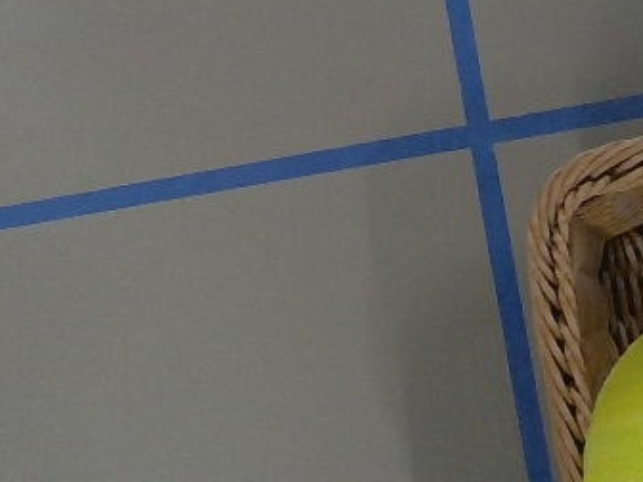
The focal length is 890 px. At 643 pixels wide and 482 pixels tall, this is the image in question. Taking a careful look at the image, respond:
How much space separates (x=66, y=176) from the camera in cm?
40.2

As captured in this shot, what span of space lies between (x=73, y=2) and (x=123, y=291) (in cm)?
13.4

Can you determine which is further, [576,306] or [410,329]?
[410,329]

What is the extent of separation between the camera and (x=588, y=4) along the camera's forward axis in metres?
0.39

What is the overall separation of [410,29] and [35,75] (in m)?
0.17

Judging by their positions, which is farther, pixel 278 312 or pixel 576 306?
pixel 278 312

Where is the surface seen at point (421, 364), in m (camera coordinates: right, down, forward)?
(0.044, 0.054, 0.395)

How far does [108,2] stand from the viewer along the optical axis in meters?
0.40

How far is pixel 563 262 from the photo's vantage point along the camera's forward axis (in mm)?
328

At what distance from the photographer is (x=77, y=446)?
40.6 centimetres

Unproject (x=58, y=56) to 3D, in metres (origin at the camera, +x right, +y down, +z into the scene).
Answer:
(-0.121, -0.085, 0.400)

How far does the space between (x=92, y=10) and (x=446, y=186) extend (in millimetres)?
179

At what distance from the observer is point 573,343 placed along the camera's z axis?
1.077ft

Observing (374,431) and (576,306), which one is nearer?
(576,306)

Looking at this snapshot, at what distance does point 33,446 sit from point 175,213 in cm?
12.4

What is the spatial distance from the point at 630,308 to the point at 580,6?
13.2cm

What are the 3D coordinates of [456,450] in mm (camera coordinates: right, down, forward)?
(59, 91, 396)

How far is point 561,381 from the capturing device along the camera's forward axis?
0.33m

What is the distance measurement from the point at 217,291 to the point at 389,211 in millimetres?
85

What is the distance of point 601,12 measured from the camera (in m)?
0.39

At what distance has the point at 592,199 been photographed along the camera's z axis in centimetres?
33.1
